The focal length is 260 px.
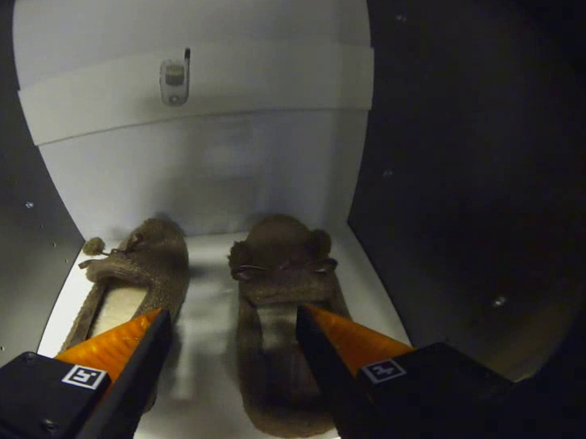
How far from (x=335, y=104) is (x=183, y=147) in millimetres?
161

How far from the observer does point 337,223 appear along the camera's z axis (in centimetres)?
35.5

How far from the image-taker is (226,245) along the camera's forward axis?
1.003 feet

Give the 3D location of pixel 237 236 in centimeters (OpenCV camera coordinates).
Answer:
(-6.7, 2.4, 31.3)

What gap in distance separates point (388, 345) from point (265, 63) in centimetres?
25.1

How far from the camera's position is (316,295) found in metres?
0.214

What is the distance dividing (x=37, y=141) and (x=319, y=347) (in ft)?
1.098

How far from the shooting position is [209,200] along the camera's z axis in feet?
0.956

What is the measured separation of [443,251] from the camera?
0.592ft

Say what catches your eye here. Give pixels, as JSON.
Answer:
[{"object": "small metal fitting", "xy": [175, 81]}, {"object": "pale cabinet shelf", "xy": [207, 354]}, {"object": "back panel", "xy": [203, 170]}]

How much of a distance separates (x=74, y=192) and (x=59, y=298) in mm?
152

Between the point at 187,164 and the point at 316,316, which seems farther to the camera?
the point at 187,164

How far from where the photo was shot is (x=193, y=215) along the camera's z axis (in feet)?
0.990

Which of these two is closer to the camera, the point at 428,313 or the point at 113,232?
the point at 428,313

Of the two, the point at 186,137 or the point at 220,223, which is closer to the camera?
the point at 186,137

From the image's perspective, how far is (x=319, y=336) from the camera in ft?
0.377

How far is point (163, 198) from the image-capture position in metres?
0.275

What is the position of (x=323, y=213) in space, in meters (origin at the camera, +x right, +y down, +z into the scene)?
(0.041, -0.009, 0.341)
